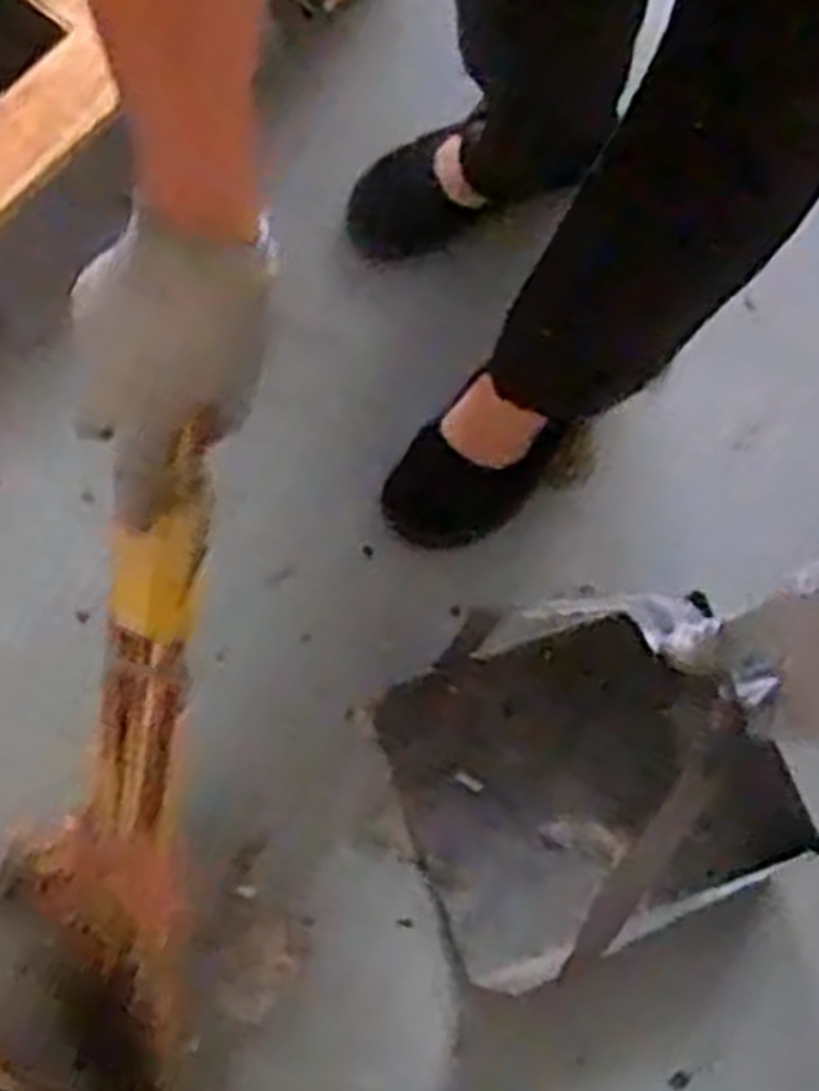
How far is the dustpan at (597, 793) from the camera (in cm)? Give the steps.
Edge pixels: (439, 921), (785, 757)
Actual span ≈ 30.6 cm
Span in the image = √((785 - 439)² + (921 - 757)²) = 383 px
Focal length ≈ 1200 px
Depth = focal length × actual span / span in the image = 1200 × 30.6 / 383 = 95.9 cm
